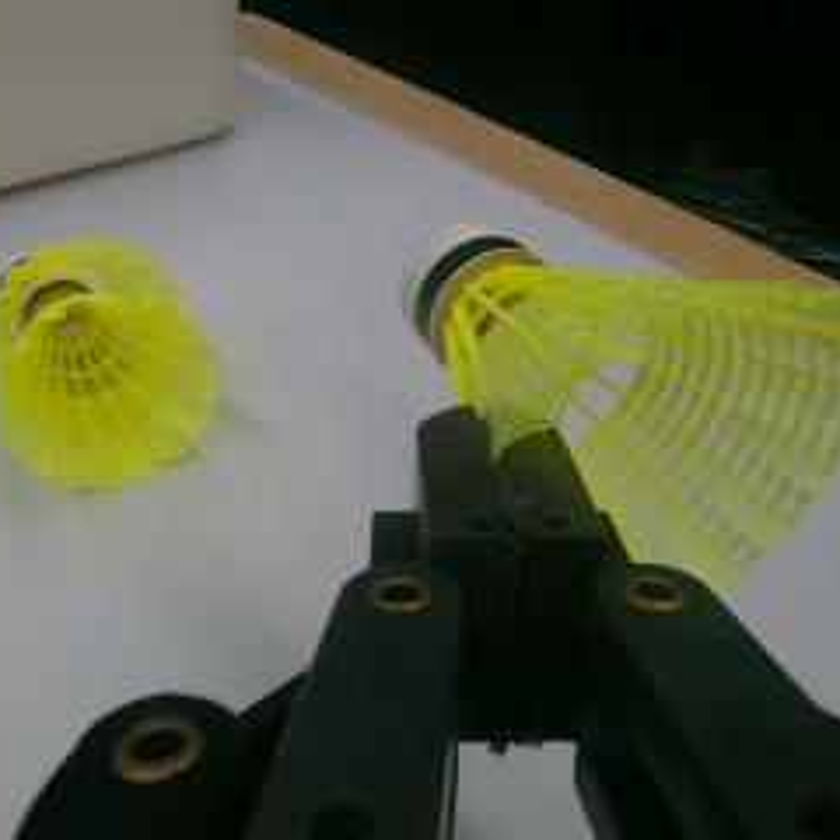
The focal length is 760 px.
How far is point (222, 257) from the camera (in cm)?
33.7
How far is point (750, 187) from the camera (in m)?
1.669
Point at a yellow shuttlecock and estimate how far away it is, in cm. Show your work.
Pixel: (99, 355)
Edges: (76, 242), (125, 478)
Span in pixels = √((125 − 76)² + (478 − 242)²) = 241 px
Physical span ≈ 7.6 cm
Distance = focal length × physical span ÷ span in pixels = 760 × 7.6 ÷ 241 = 24.0 cm
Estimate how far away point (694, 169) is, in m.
1.705
